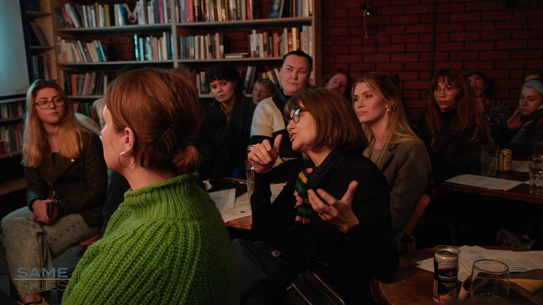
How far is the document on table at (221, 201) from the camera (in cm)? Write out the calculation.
Opposite edges: (208, 193), (235, 188)
Real span ≈ 16.2 cm
Span in pixels = √((235 − 208)² + (193 − 188)²) = 27 px
Focal length ≈ 400 px
Depth = focal length × real span / span in pixels = 400 × 16.2 / 27 = 240.0 cm
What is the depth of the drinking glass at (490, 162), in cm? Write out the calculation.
Opposite edges: (490, 144), (487, 176)
Real span ≈ 21.5 cm
Span in pixels = √((490 − 487)² + (176 − 144)²) = 32 px
Depth = focal length × real span / span in pixels = 400 × 21.5 / 32 = 268.8 cm
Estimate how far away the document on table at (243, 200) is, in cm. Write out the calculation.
Opposite edges: (222, 218), (285, 183)
Real span ≈ 39.5 cm
Span in pixels = √((285 − 222)² + (218 − 183)²) = 72 px
Depth = focal length × real span / span in pixels = 400 × 39.5 / 72 = 219.4 cm
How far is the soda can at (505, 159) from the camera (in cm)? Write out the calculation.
Opposite edges: (505, 148), (505, 171)
Real span ≈ 16.6 cm
Span in pixels = 171 − 148 = 23 px
Depth = focal length × real span / span in pixels = 400 × 16.6 / 23 = 288.7 cm
